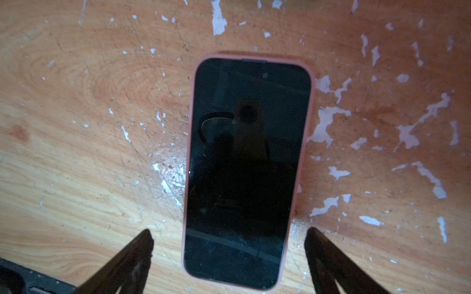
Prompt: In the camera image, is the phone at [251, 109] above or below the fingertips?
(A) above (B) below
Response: A

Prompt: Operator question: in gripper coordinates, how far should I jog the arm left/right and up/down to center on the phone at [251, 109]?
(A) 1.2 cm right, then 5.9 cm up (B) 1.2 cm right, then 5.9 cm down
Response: A

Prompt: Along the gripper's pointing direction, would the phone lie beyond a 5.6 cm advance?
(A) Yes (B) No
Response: B

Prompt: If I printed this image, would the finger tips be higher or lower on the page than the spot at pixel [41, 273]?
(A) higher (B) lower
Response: A

